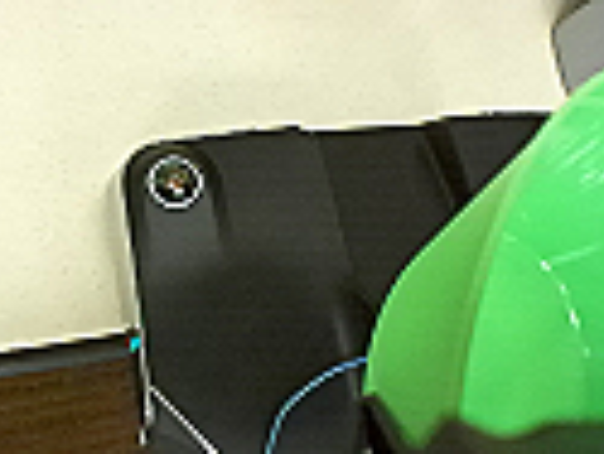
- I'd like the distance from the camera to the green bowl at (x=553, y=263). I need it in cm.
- approx. 17.6 centimetres
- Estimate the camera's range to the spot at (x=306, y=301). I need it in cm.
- approx. 45.6 centimetres
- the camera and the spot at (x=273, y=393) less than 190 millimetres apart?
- no
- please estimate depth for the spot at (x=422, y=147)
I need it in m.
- approx. 0.626 metres
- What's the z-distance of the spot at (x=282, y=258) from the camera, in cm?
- approx. 46.8 centimetres
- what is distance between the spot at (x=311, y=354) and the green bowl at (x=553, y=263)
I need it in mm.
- approx. 301 millimetres
